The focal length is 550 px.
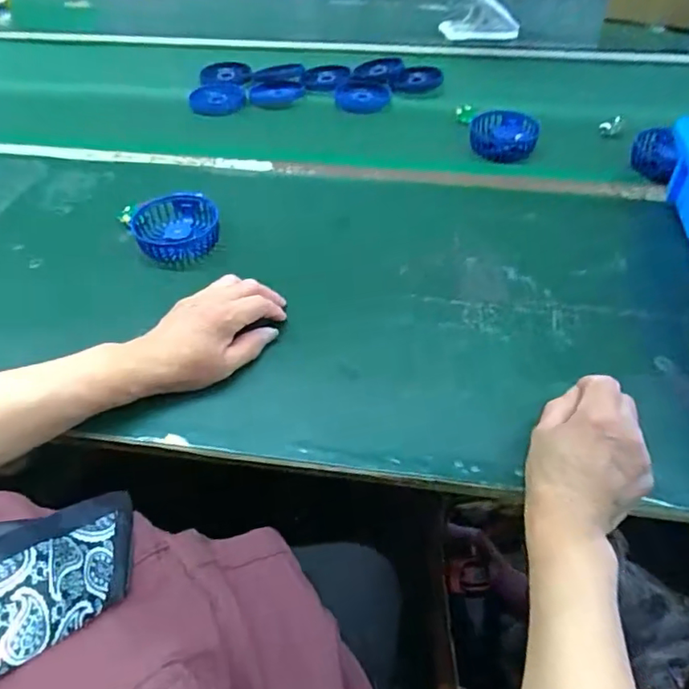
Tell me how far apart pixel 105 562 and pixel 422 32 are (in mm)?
1049

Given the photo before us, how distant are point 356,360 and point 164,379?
16.1 centimetres

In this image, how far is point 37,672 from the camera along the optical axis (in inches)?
7.21

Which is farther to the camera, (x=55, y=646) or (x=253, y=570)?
(x=253, y=570)

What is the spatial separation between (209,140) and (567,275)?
22.92 inches

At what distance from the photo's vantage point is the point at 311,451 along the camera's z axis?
421 mm

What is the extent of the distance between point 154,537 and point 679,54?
1.12m

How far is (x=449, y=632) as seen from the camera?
80.4 cm

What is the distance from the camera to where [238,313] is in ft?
1.48

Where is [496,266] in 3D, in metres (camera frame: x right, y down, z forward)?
(0.159, -0.082, 0.570)

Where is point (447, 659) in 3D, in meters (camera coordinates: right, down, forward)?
(0.148, 0.452, 0.783)

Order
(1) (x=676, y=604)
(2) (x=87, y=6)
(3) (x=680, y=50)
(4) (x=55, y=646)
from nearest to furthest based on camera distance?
1. (4) (x=55, y=646)
2. (1) (x=676, y=604)
3. (3) (x=680, y=50)
4. (2) (x=87, y=6)

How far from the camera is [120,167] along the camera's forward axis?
68.9 centimetres

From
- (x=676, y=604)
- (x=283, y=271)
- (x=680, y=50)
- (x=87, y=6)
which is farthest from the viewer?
(x=87, y=6)

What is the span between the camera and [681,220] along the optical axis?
61.9 centimetres

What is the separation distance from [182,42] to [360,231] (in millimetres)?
656

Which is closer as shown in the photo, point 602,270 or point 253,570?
point 253,570

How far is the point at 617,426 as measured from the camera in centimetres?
36.6

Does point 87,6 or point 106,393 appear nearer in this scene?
point 106,393

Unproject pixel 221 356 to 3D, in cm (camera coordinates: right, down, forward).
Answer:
(-10.1, 1.0, 44.6)

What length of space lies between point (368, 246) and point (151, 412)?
11.00 inches

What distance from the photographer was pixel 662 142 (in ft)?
2.31

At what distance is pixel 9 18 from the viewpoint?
1.18 m
